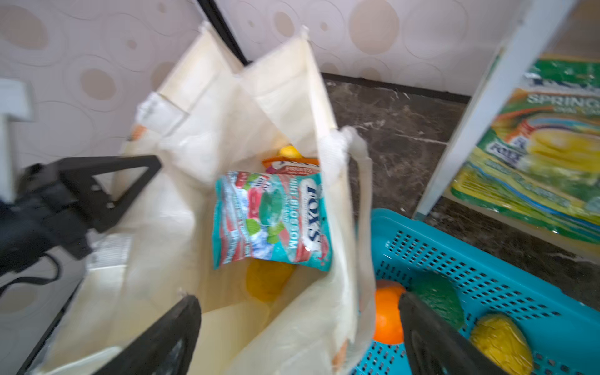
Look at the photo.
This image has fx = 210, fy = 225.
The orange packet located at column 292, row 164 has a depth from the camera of 36.9 cm.
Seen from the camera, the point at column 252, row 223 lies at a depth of 25.7 cm.
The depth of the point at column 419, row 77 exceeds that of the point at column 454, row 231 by 12.1 cm.
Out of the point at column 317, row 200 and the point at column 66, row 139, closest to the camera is the point at column 317, row 200.
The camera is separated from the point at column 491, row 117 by 12.1 cm.
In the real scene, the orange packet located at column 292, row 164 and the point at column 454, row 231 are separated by 28.6 cm, point to point.
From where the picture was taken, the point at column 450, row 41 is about 38.2 cm away.
